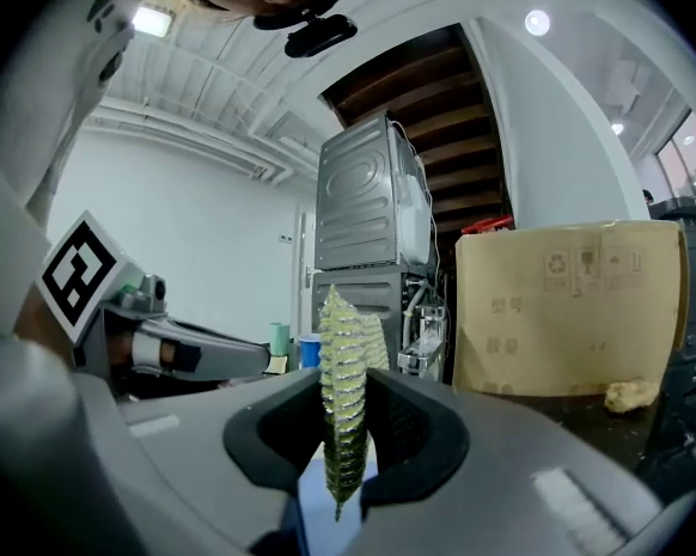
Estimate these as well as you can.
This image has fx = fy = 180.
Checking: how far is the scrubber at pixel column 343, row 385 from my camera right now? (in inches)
2.8 in

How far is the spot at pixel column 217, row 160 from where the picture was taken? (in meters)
1.603 m

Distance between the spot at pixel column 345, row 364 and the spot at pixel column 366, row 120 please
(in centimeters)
114.8 cm

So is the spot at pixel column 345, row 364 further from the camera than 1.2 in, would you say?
yes

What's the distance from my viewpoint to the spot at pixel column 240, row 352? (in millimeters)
118 mm

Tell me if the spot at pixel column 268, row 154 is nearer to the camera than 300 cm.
yes

